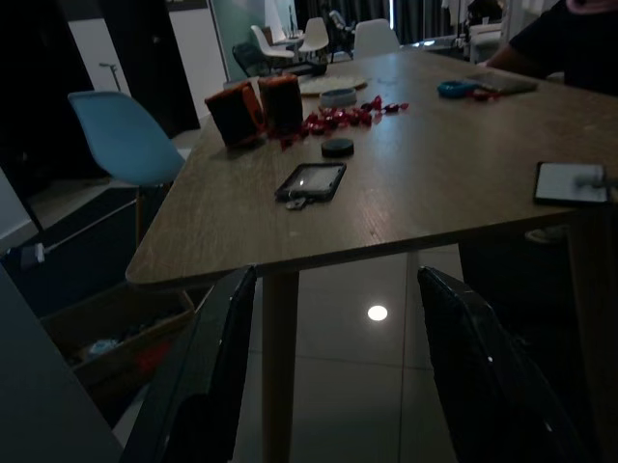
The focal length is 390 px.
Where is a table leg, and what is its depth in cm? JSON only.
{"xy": [277, 318], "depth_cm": 52.8}
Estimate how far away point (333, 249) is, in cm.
34.6
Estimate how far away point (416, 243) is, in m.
0.341
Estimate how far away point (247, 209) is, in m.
0.444
